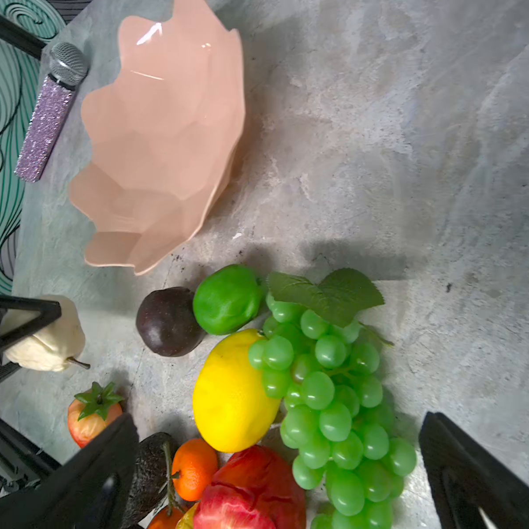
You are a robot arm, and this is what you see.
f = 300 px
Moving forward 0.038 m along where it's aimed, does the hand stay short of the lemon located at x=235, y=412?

Yes.

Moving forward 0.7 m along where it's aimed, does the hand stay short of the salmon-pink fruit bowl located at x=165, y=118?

No.

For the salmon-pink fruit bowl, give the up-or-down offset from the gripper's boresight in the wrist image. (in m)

Looks like 0.070 m up.

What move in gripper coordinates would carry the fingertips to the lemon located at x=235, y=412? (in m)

It's 0.026 m to the left, 0.084 m down and 0.071 m forward.

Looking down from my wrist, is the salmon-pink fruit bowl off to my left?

Yes.

